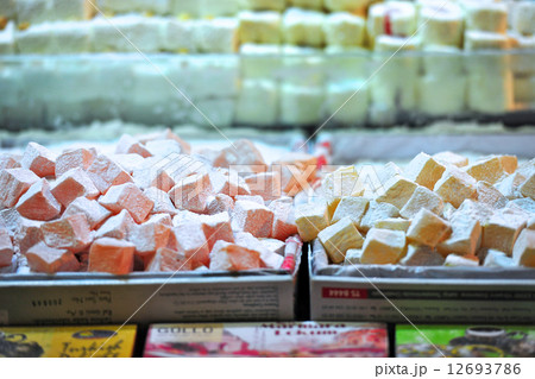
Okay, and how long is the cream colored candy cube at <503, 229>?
roughly 3.7 cm
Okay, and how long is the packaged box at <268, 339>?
roughly 16.6 cm
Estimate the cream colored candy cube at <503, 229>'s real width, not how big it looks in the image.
roughly 2.5 cm
